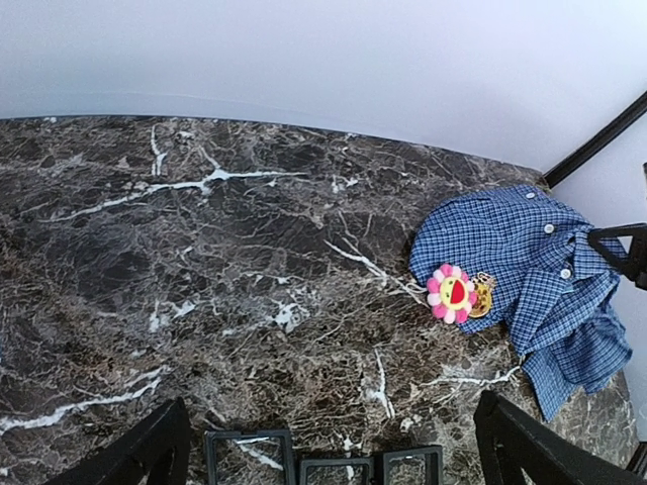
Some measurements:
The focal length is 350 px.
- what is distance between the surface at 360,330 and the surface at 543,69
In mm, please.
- 483 millimeters
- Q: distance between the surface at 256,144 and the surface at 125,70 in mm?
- 175 millimeters
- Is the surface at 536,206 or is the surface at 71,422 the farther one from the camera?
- The surface at 536,206
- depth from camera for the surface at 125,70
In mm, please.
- 296 millimeters
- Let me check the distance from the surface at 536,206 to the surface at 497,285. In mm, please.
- 108 millimeters
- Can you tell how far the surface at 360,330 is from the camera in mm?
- 332 millimeters
